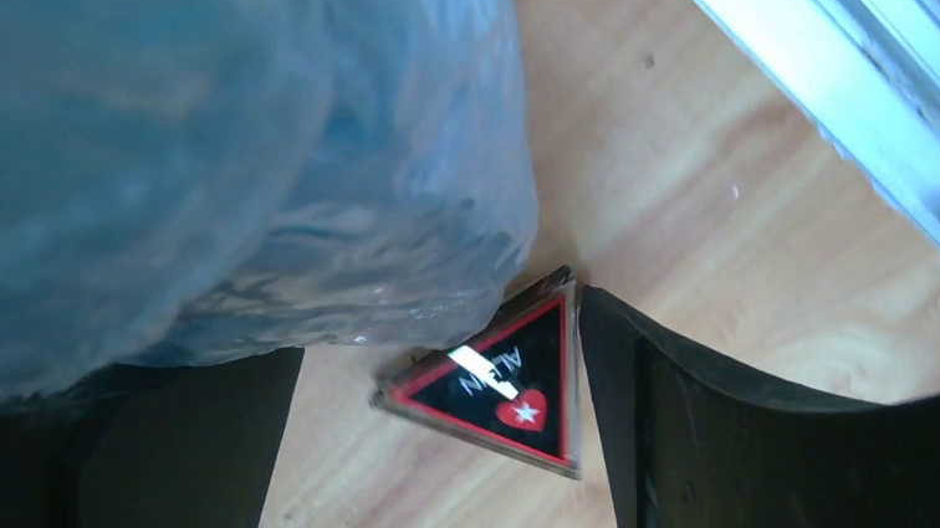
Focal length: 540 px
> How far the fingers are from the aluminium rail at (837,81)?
around 119 mm
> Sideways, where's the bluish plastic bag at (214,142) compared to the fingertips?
21 mm left
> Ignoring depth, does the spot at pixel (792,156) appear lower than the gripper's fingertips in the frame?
no
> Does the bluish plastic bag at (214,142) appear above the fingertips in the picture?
yes
